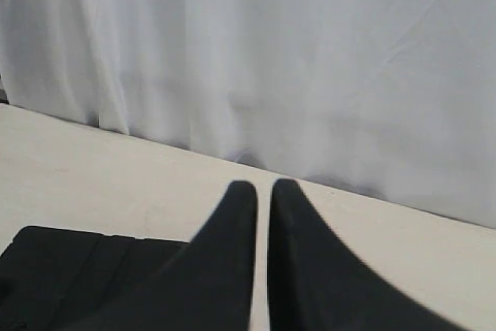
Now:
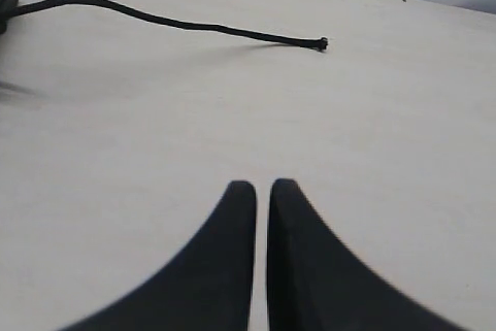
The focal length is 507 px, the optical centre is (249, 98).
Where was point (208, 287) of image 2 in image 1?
on the gripper
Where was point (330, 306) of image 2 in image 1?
on the gripper
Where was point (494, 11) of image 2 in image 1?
out of view
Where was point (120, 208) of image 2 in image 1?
out of view
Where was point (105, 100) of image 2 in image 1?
out of view
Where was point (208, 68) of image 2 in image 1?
out of view
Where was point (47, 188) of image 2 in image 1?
out of view
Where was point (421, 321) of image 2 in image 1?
on the gripper
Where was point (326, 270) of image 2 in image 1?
on the gripper
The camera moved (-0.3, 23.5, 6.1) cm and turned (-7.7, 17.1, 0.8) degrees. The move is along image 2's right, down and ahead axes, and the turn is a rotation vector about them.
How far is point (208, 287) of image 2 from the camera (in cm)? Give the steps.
Same point in image 1: it moves with the camera, so can't triangulate
Estimated depth ≈ 7.0 cm
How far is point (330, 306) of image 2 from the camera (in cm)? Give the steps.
Same point in image 1: it moves with the camera, so can't triangulate
Estimated depth ≈ 6.6 cm
